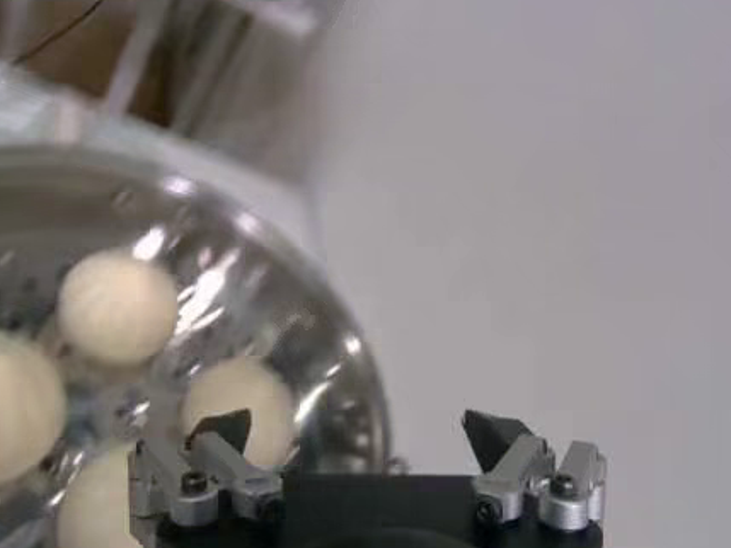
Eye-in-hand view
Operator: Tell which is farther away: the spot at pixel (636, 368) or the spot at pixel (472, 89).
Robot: spot at pixel (472, 89)
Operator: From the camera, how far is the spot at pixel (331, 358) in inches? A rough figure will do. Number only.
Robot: 15
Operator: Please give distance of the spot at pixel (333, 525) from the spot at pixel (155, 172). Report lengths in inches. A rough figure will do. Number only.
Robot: 12
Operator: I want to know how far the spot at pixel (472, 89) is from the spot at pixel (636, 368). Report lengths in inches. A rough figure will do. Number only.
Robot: 15
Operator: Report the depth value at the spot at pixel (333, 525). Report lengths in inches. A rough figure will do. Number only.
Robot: 5
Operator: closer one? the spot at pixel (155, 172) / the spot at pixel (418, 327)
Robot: spot at pixel (155, 172)
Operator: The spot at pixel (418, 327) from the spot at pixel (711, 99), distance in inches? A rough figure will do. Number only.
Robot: 13
